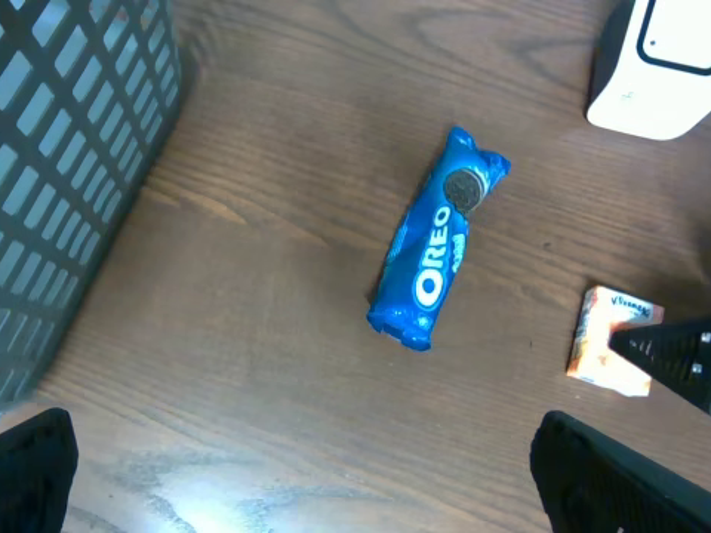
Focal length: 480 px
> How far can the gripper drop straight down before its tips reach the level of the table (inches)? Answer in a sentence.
The fingertips are 11.7 in off the table.
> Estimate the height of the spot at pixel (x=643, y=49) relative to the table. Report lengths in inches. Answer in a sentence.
Relative to the table, the height of the spot at pixel (x=643, y=49) is 2.7 in.
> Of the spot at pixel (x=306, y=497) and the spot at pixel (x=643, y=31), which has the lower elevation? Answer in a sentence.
Of the spot at pixel (x=306, y=497) and the spot at pixel (x=643, y=31), the spot at pixel (x=306, y=497) is lower.
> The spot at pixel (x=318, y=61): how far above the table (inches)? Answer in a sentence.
Relative to the table, the height of the spot at pixel (x=318, y=61) is 0.0 in.
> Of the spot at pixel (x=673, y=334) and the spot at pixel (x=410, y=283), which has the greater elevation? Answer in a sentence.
The one that's higher is the spot at pixel (x=673, y=334).
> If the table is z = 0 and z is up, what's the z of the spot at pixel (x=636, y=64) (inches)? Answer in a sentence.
The spot at pixel (x=636, y=64) is 2.5 in above the table.
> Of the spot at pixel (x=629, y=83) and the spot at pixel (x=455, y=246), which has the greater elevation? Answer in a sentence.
Of the spot at pixel (x=629, y=83) and the spot at pixel (x=455, y=246), the spot at pixel (x=629, y=83) is higher.
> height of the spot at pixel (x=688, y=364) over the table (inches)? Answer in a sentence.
Measured up from the table, the spot at pixel (x=688, y=364) is at 3.2 in.
